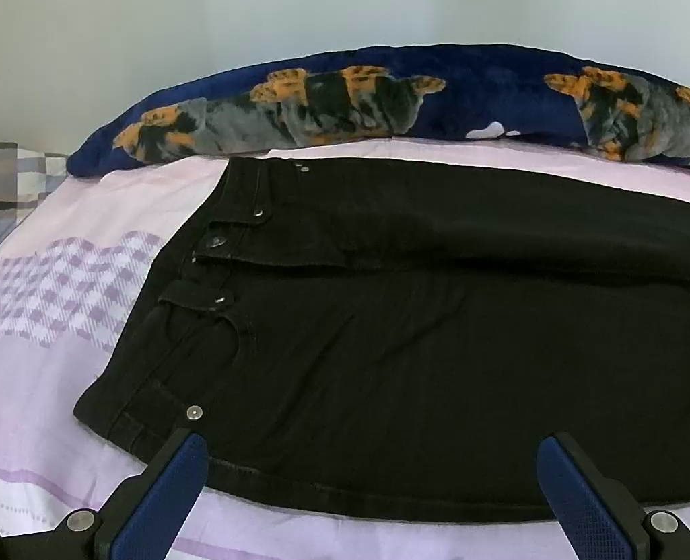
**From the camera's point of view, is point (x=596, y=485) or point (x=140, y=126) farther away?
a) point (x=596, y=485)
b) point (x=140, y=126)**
b) point (x=140, y=126)

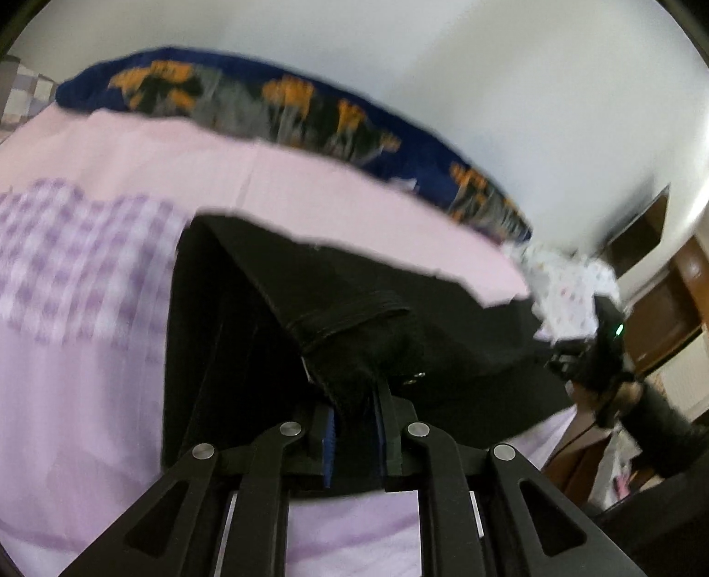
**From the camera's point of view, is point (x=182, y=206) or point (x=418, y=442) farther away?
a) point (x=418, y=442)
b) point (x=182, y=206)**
b) point (x=182, y=206)

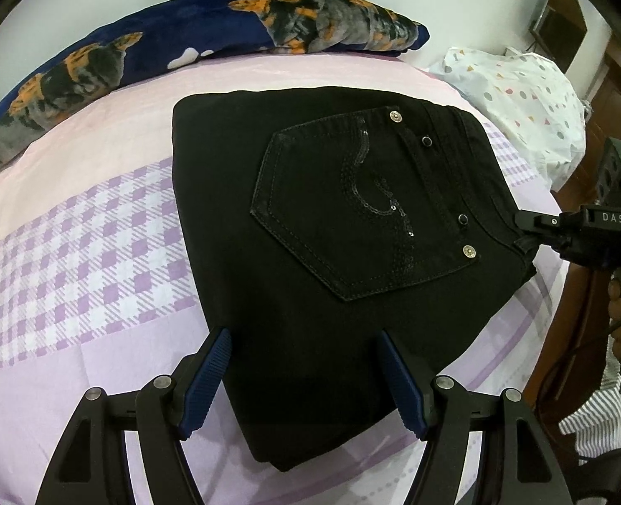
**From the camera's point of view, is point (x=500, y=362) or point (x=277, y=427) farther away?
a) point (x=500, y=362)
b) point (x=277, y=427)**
a) point (x=500, y=362)

